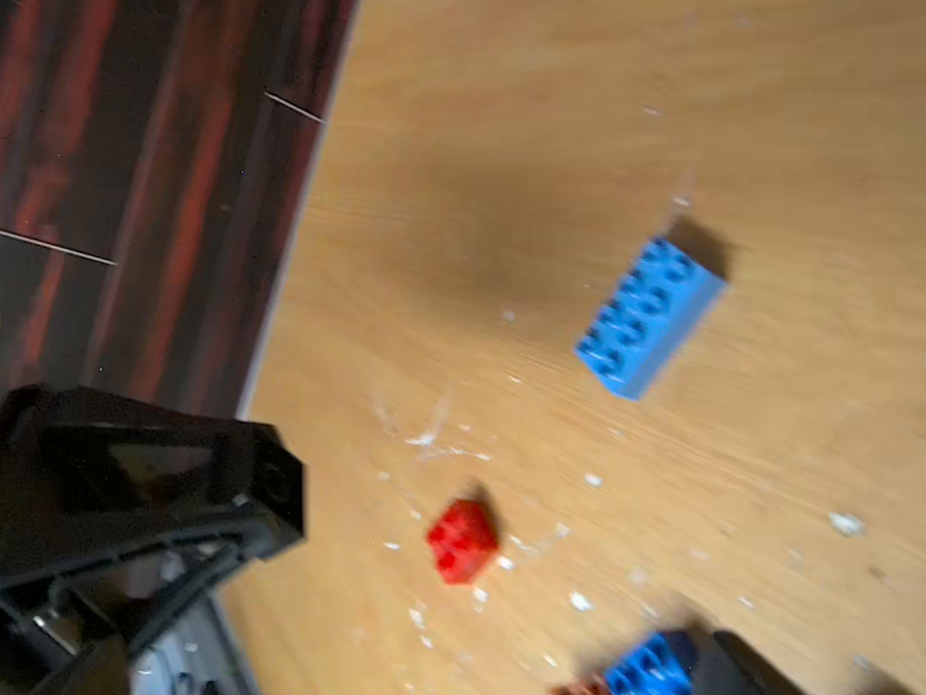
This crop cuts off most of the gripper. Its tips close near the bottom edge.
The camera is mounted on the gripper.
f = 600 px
Prompt: Lateral shift needed to align the end effector with the blue brick at pixel (660,302)? (in centimetres) Return JSON. Count right as positive.
Response: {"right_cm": 11.0}

Prompt: How far forward is the blue brick at pixel (660,302), measured from the fingertips along where the gripper points? (in centimetres) Return JSON.
Response: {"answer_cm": 16.8}

